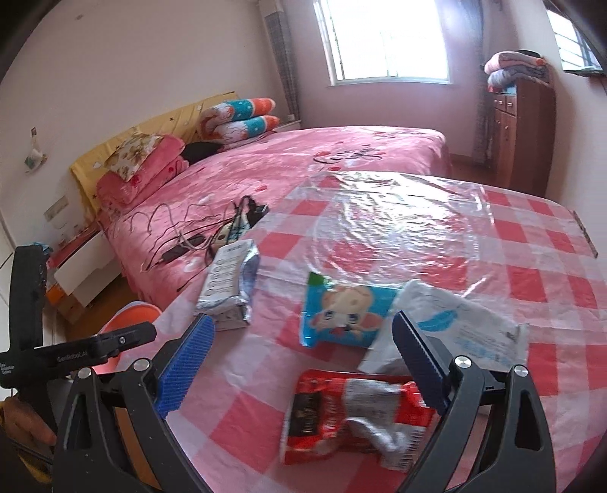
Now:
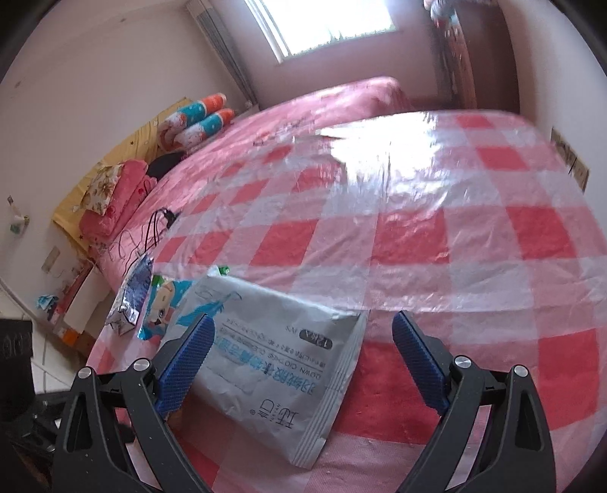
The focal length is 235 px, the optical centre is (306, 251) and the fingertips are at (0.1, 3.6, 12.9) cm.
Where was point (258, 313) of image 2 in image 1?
[480, 321]
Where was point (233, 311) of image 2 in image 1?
[465, 319]
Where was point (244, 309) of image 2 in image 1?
[472, 318]
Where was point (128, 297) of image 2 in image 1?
[243, 288]
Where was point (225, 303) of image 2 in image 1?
[458, 313]
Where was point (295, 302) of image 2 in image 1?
[497, 315]
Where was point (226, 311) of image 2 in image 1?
[461, 319]
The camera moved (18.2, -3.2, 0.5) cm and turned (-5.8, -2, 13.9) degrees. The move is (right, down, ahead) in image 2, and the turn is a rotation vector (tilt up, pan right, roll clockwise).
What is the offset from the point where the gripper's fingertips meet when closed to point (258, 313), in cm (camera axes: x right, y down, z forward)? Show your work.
Match in image 1: (480, 321)
Lens distortion: too large to triangulate
Depth by eye ≈ 13.5 cm
Right of the camera ≈ -2.9 cm
Down from the camera ≈ 3.7 cm
From the fingertips = (right, down, depth) − fingertips = (-2.9, 3.7, 13.5) − (0.1, 3.6, 12.9) = (-3.0, 0.1, 0.6) cm
Would the fingertips close on that exact spot? maybe
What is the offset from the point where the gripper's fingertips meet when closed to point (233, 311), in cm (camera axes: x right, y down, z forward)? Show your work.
Match in image 1: (465, 319)
Lens distortion: too large to triangulate
Depth by eye ≈ 13.9 cm
Right of the camera ≈ -4.6 cm
Down from the camera ≈ 3.8 cm
From the fingertips = (right, down, depth) − fingertips = (-4.6, 3.8, 13.9) − (0.1, 3.6, 12.9) = (-4.7, 0.2, 1.0) cm
Would the fingertips close on that exact spot? maybe
